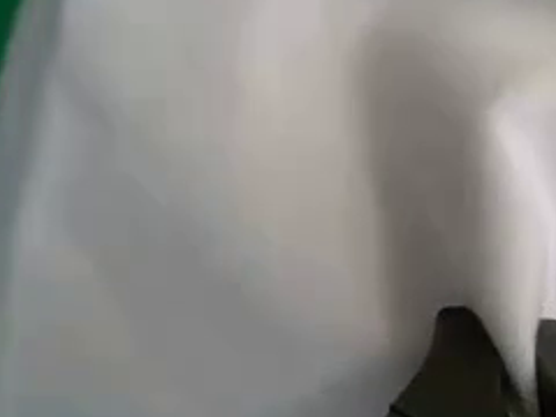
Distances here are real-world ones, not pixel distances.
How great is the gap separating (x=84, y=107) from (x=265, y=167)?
0.120 feet

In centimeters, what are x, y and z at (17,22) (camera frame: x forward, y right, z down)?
(16.7, -5.2, -3.8)

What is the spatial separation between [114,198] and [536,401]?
9.5 cm

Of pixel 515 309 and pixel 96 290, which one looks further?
pixel 96 290

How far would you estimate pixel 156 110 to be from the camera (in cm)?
15.4

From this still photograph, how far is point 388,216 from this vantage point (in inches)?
5.43

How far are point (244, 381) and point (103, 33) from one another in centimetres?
7.4

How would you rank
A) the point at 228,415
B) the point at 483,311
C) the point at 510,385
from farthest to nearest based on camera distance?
the point at 228,415 → the point at 483,311 → the point at 510,385

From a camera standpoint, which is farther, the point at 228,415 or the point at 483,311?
the point at 228,415

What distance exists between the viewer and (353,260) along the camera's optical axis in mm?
139

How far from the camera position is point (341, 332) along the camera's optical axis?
135 mm

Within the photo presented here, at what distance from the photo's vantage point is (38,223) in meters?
0.151

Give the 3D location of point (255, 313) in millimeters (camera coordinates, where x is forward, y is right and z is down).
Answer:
(142, -3, 20)

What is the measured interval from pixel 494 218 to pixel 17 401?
9.1 cm

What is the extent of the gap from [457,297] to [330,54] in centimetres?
6.6

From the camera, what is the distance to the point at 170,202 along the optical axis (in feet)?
0.489

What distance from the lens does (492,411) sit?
7.1cm

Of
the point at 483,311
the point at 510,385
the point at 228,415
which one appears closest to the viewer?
the point at 510,385

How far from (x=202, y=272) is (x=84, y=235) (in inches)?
0.92

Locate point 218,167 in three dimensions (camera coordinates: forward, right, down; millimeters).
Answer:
(149, -10, -8)

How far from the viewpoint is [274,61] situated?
0.511 ft

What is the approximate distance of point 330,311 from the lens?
0.137 metres

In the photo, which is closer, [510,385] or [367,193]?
[510,385]
